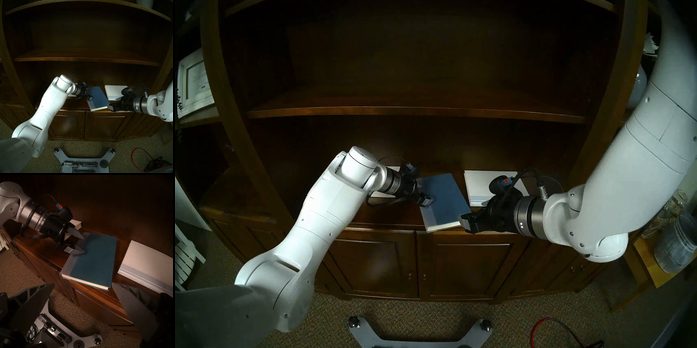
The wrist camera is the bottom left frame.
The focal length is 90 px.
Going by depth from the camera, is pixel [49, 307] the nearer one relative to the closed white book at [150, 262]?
no
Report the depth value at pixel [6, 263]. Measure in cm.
Depth: 129.1 cm.
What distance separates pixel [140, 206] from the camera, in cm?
That's 27.4 cm.
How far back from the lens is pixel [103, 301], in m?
0.257 m.
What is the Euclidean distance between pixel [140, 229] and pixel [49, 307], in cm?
109.0 cm
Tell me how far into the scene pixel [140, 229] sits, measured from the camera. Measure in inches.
Estimated at 13.0 in.
